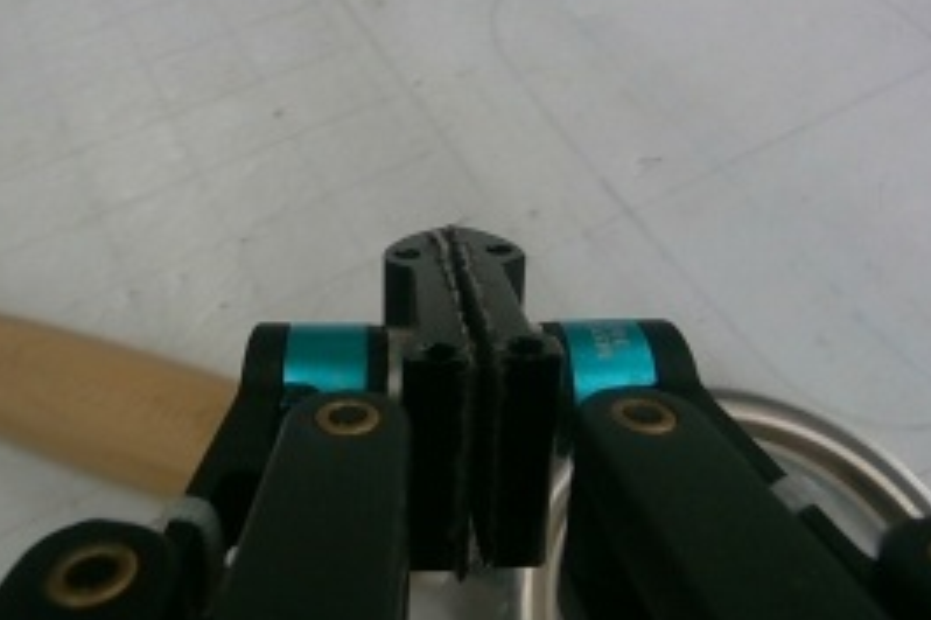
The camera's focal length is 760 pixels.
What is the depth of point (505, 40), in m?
0.193
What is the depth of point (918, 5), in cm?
19.5
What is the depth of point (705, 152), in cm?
17.3
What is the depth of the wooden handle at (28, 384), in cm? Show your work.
Actual size ≈ 2.1 cm
Edges: (11, 437), (47, 328)
Apparent size = √((47 - 11)² + (437 - 328)²) = 115 px
Distance from the camera = focal length × actual size / apparent size = 760 × 2.1 / 115 = 13.9 cm
